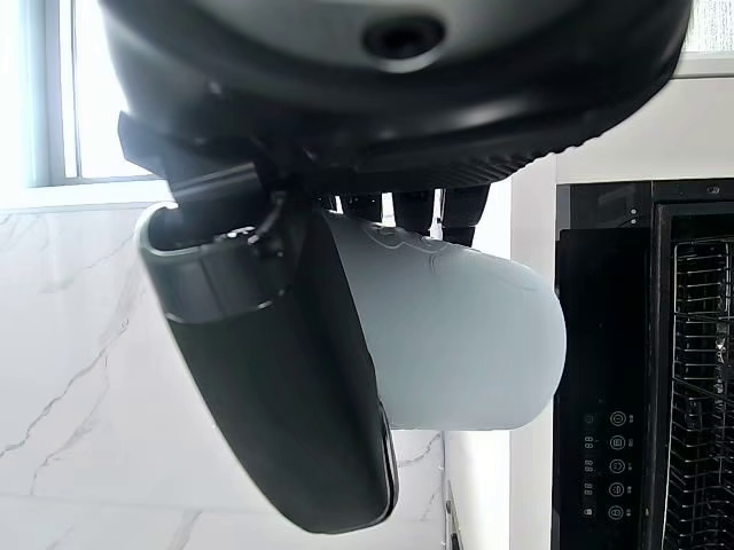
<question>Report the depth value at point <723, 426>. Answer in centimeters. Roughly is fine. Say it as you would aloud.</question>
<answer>Thirty-one centimetres</answer>
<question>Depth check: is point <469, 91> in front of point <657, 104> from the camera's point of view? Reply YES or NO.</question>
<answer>YES</answer>
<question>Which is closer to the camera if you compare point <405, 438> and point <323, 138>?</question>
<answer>Point <323, 138></answer>
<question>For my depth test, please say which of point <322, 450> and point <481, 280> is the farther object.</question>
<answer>Point <481, 280></answer>
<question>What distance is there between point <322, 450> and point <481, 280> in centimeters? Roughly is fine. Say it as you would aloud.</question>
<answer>Seven centimetres</answer>
